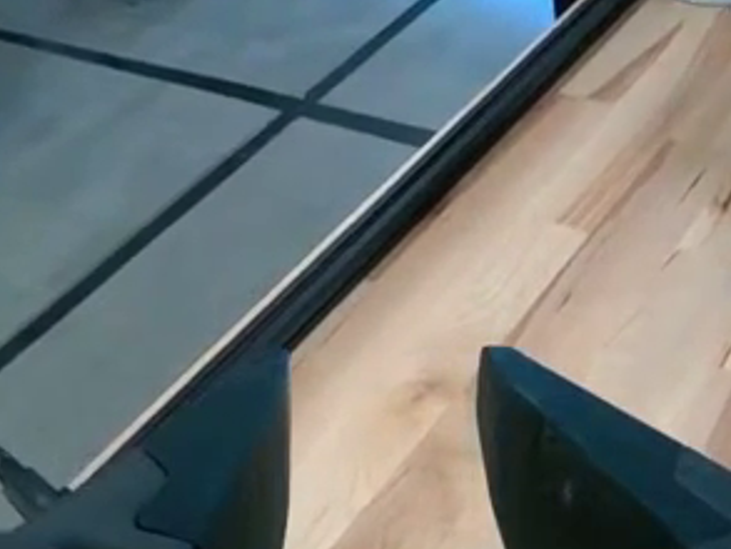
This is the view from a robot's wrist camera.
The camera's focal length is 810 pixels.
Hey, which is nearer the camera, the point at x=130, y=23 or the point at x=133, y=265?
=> the point at x=133, y=265
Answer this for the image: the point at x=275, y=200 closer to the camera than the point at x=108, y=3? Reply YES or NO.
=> YES
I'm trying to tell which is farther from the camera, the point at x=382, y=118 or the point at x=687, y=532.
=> the point at x=382, y=118
